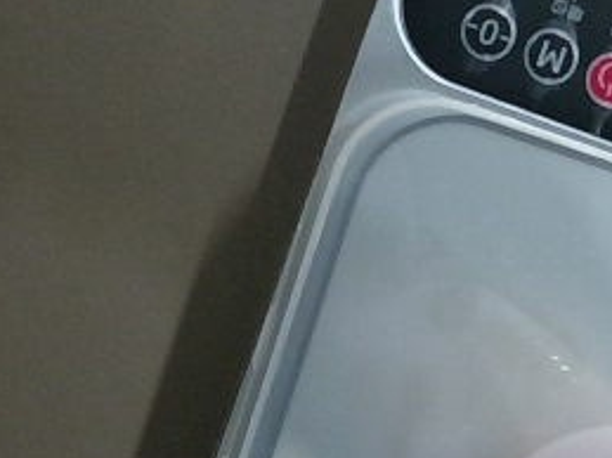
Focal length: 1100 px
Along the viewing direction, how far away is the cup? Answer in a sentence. I can't tell, because I don't see any cup.
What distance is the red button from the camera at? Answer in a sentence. The camera is 227 millimetres from the red button.
